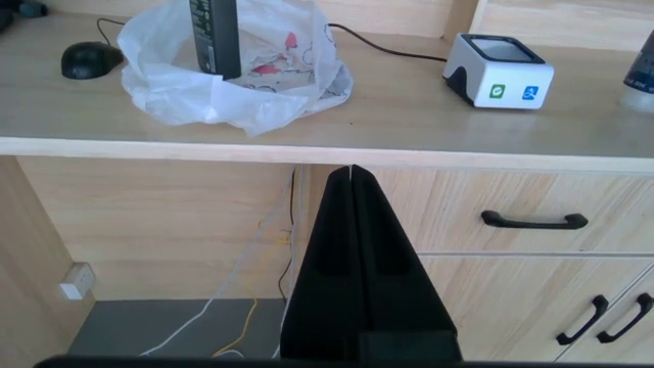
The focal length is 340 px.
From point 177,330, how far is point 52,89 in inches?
34.45

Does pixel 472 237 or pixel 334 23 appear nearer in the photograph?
pixel 472 237

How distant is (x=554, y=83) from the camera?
20.19 inches

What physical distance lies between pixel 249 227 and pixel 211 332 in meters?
0.376

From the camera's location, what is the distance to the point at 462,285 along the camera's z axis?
0.444 metres

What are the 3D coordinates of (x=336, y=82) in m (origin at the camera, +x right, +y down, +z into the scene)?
(0.019, -0.133, 0.405)

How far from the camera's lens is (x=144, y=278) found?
1053 mm

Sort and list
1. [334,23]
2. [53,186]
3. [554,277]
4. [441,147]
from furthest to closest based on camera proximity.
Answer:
[53,186], [334,23], [554,277], [441,147]

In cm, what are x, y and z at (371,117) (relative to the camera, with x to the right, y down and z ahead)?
(5.7, -8.3, 37.1)

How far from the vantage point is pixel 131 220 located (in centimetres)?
90.0

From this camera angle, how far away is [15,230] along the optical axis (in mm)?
779

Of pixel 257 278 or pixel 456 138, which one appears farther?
pixel 257 278

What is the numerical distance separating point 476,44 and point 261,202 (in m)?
0.623

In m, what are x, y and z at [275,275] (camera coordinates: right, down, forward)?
(-0.149, 0.278, 1.081)

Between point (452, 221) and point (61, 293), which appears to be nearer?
point (452, 221)

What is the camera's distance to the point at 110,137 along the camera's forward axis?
288mm

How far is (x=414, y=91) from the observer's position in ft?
1.463

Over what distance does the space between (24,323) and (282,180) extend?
72.3 cm

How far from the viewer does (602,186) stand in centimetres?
34.2

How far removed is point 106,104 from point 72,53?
11.4cm

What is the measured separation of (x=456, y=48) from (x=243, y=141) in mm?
349

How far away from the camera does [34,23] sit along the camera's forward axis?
544 mm

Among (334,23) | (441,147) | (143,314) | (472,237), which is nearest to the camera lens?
(441,147)
